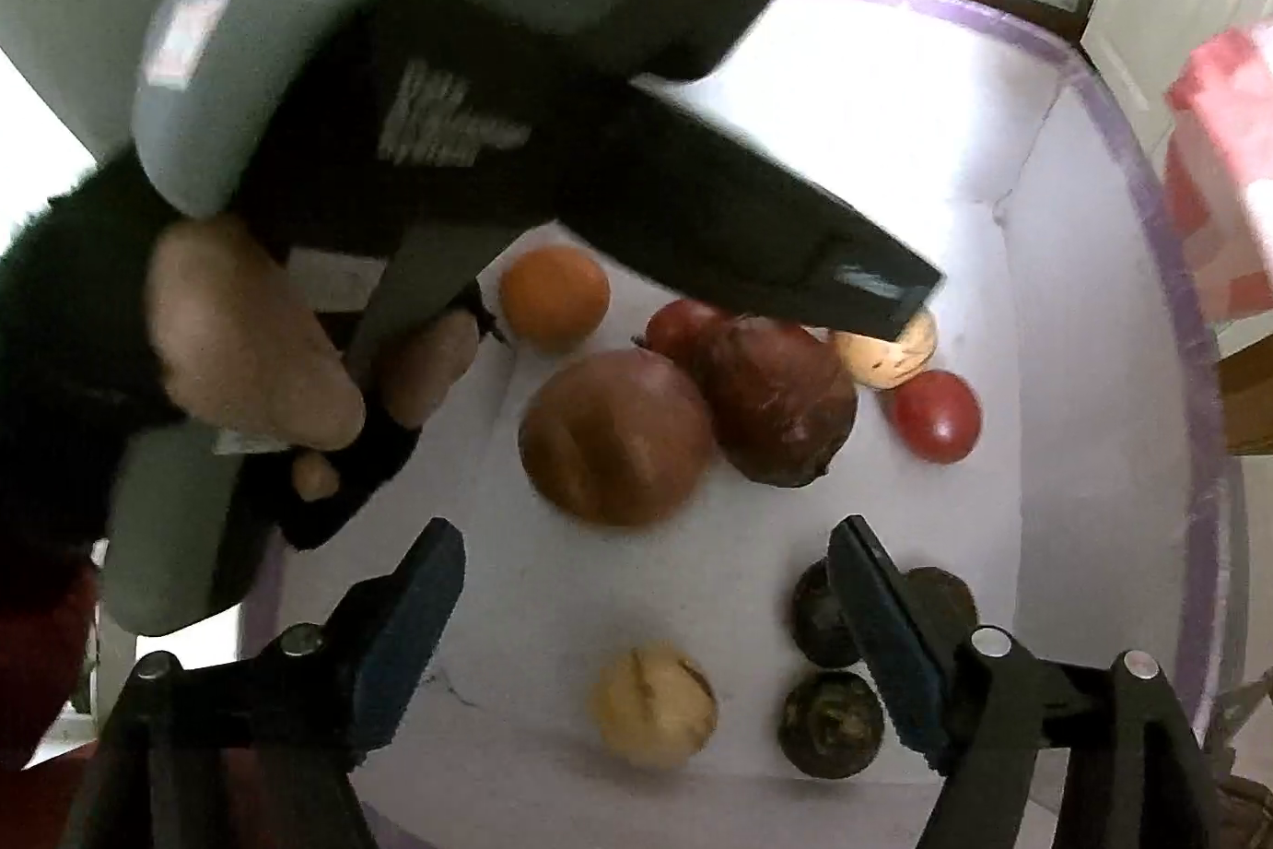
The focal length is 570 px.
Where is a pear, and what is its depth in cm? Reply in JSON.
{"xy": [783, 406], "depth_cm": 18.8}
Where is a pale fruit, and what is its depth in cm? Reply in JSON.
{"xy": [654, 705], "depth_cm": 16.7}
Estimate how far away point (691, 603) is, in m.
0.209
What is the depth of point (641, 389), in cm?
19.1
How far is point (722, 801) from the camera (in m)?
0.159
